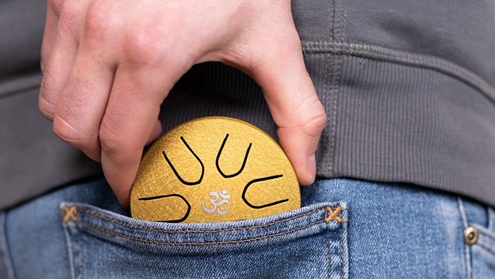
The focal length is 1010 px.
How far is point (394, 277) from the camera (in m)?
0.509
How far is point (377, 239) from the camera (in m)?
0.511
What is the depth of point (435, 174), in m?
0.523
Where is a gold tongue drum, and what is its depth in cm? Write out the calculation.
Location: (213, 174)
Edges: (135, 181), (291, 168)
Apparent span = sqrt((291 - 135)^2 + (181 - 168)^2) = 157 px
Real span ≈ 8.0 cm
Depth = focal length * real span / apparent span = 1010 * 8.0 / 157 = 51.5 cm
